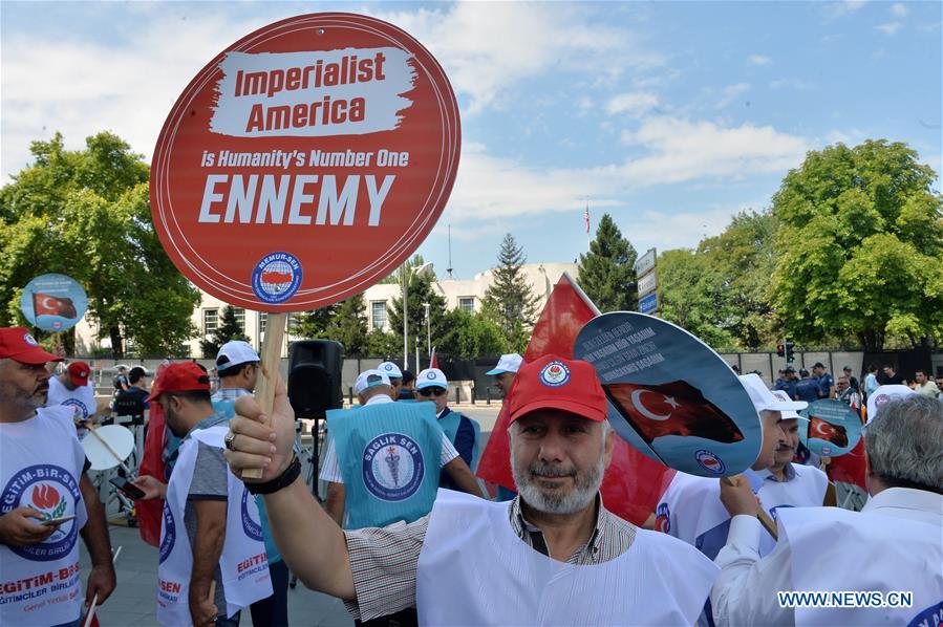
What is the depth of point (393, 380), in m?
6.762
